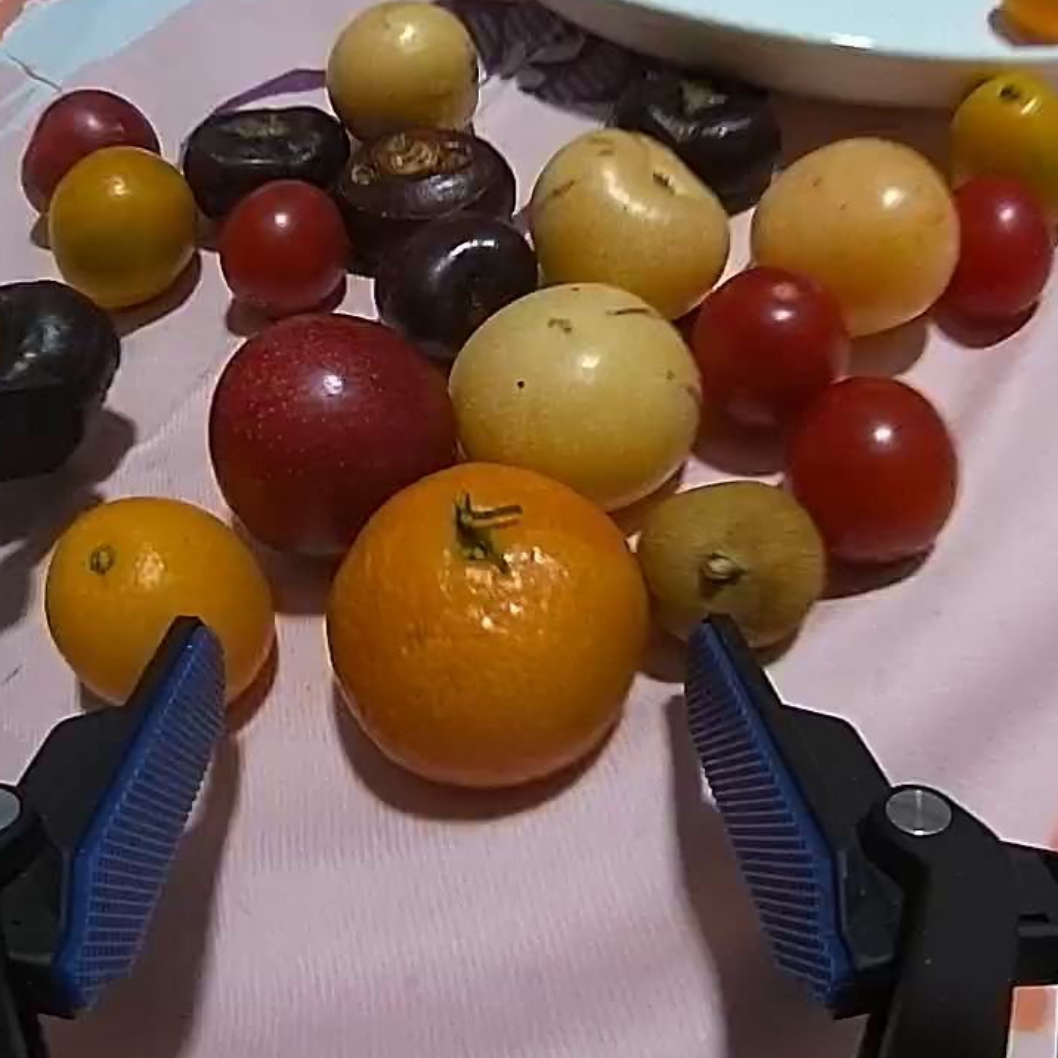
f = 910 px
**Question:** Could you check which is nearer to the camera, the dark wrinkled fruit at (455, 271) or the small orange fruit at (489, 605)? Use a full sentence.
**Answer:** Between the dark wrinkled fruit at (455, 271) and the small orange fruit at (489, 605), the one more in the foreground is the small orange fruit.

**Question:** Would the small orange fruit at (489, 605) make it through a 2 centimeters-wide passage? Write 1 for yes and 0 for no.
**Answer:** 0

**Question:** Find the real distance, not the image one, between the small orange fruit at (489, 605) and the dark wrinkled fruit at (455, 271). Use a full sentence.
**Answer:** The dark wrinkled fruit at (455, 271) lies at a distance from the small orange fruit at (489, 605) of about 8.3 centimeters.

